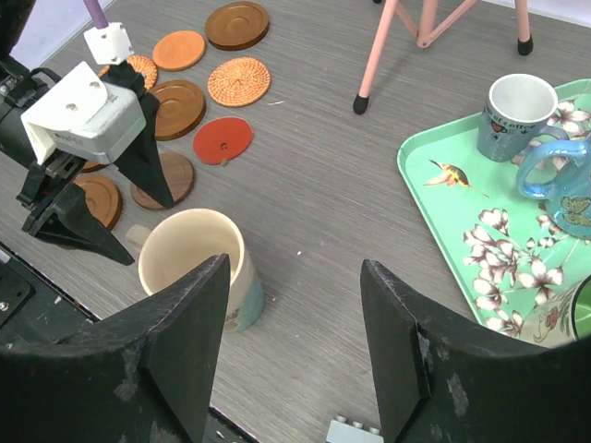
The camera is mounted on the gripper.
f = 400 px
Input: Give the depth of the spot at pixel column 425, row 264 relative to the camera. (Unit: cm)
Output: 45.0 cm.
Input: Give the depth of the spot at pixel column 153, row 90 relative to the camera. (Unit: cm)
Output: 61.9 cm.
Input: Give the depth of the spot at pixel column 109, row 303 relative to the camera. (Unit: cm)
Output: 48.1 cm.
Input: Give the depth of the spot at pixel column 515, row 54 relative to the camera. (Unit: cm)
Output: 56.8 cm.
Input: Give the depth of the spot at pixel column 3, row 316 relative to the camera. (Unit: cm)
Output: 48.2 cm.
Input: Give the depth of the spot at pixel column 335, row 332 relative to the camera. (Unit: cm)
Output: 43.0 cm.
